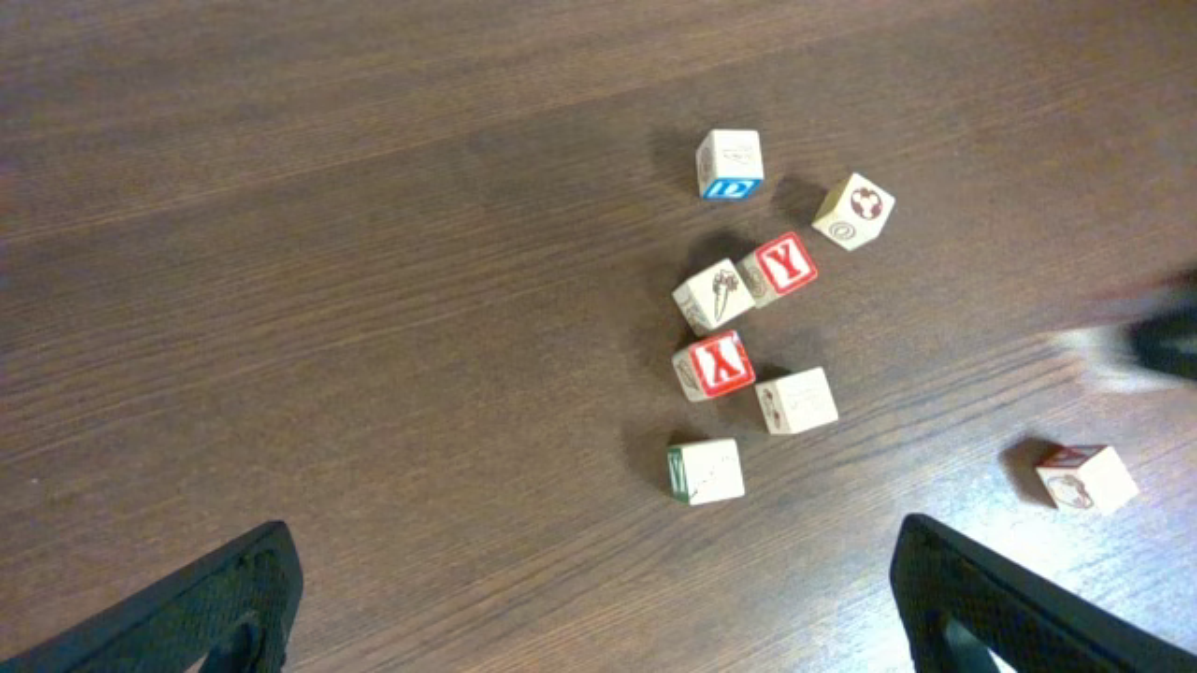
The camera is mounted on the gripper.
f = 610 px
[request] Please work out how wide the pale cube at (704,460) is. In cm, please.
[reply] 3.7 cm
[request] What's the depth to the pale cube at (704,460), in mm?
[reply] 319 mm
